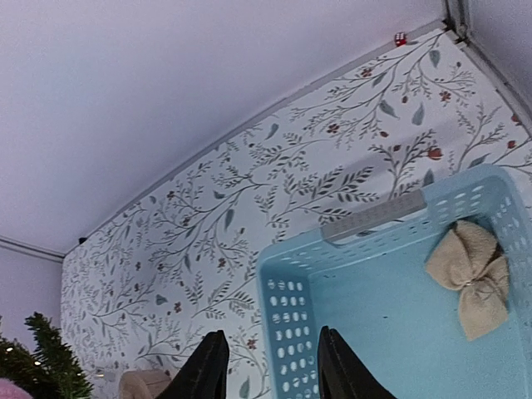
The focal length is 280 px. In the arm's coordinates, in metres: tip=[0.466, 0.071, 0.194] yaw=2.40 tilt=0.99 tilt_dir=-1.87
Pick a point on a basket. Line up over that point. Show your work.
Basket: at (352, 276)
Going straight down, the gripper lands at: (380, 319)
Offset right in the image ≈ -0.025 m
Offset up in the image ≈ 0.045 m
Image right, in the arm's axes = (cos(yaw), sin(yaw)) = (cos(2.40), sin(2.40)) = (-0.737, 0.675)
Image up, in the arm's axes = (-sin(yaw), cos(yaw)) = (-0.675, -0.737)
Move = offset right · image right + offset up · image up = -0.025 · (-0.737, 0.675) + 0.045 · (-0.675, -0.737) = (-0.012, -0.050) m
Goal = tip + move = (0.466, 0.071) + (-0.012, -0.050) = (0.454, 0.021) m
Distance to move = √((-0.012)² + (-0.050)²) = 0.051 m
Lined up before moving (within 0.02 m)? 0.051 ≥ 0.02, so no
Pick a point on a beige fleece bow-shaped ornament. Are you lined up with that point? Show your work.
Beige fleece bow-shaped ornament: at (466, 263)
Going straight down, the gripper lands at: (380, 319)
Offset right in the image ≈ 0.084 m
Offset up in the image ≈ 0.035 m
Image right, in the arm's axes = (cos(yaw), sin(yaw)) = (cos(2.40), sin(2.40)) = (-0.737, 0.675)
Image up, in the arm's axes = (-sin(yaw), cos(yaw)) = (-0.675, -0.737)
Move = offset right · image right + offset up · image up = 0.084 · (-0.737, 0.675) + 0.035 · (-0.675, -0.737) = (-0.086, 0.031) m
Goal = tip + move = (0.466, 0.071) + (-0.086, 0.031) = (0.380, 0.102) m
Distance to move = √((-0.086)² + 0.031²) = 0.091 m
Lined up (within 0.02 m)? 0.091 ≥ 0.02, so no
